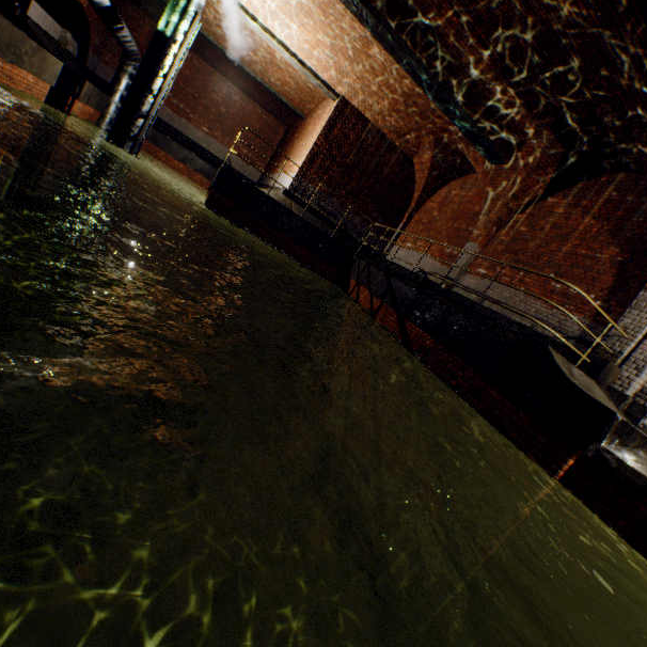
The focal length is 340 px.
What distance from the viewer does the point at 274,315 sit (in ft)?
39.7

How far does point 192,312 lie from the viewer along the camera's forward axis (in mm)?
11046

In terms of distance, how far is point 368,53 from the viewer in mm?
9410

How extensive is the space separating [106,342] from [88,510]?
15.5 ft

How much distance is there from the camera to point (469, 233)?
36.5 ft

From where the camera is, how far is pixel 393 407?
7365 millimetres

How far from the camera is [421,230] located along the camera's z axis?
44.1 feet

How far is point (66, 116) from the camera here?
11.3 meters

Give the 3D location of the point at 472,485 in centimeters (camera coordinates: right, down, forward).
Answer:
(231, 251, 527)

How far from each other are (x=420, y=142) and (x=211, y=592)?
13.8 metres

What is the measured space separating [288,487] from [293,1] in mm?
12417

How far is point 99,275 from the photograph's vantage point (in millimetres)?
11223

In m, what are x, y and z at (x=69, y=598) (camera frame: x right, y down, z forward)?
(-2.95, 3.20, 4.02)

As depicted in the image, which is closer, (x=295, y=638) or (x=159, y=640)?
(x=159, y=640)

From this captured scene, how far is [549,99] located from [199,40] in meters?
17.2

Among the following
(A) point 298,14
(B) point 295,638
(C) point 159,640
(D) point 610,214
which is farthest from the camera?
(A) point 298,14

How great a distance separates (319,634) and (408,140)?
14.0 m

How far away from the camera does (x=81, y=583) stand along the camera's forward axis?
416 centimetres

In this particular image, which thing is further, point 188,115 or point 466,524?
point 188,115

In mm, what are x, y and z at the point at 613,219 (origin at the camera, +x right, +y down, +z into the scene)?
(6431, -2305, 7491)

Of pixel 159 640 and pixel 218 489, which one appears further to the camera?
pixel 218 489

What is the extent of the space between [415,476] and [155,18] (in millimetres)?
23198

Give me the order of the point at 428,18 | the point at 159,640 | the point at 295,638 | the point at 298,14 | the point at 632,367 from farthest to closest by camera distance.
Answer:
the point at 298,14, the point at 428,18, the point at 632,367, the point at 295,638, the point at 159,640
